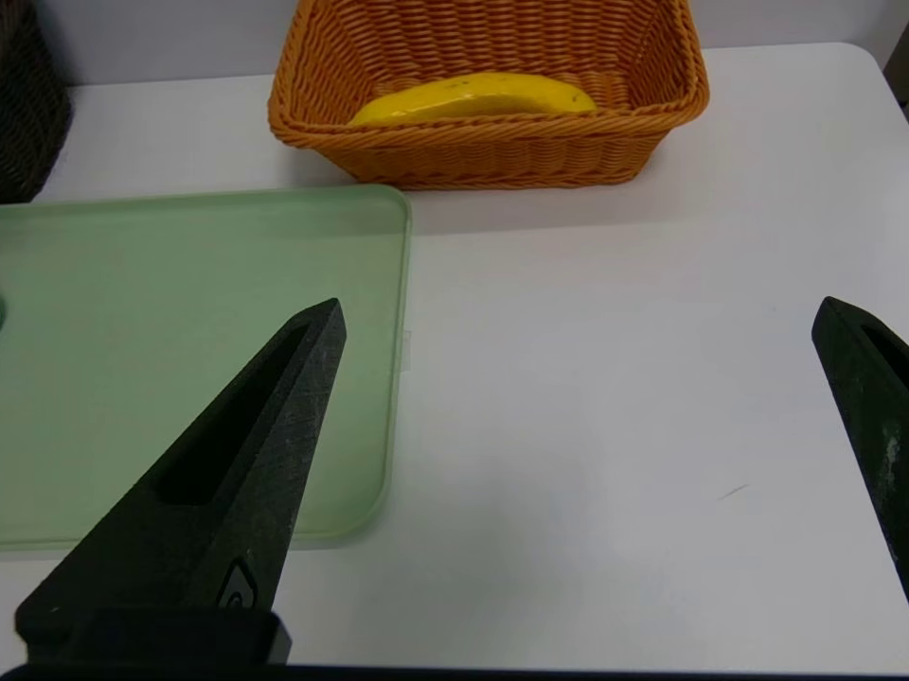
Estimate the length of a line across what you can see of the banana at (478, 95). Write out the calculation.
Physical size ~ 16.0 cm
Edges: (369, 102), (580, 89)
Size in the image = sqrt((580 - 369)**2 + (102 - 89)**2) = 211 px
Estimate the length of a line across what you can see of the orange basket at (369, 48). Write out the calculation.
Physical size ~ 29.3 cm
Edges: (271, 94), (707, 94)
Size in the image = 707 - 271 = 436 px
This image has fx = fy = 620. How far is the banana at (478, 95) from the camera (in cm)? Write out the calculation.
Depth = focal length * physical size / size in the image = 620 * 16.0 / 211 = 47.0 cm
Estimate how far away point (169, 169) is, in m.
0.51
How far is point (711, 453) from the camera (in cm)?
36.5
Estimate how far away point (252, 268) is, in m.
0.45
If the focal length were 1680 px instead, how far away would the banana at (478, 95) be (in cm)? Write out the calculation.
Depth = focal length * physical size / size in the image = 1680 * 16.0 / 211 = 127.4 cm
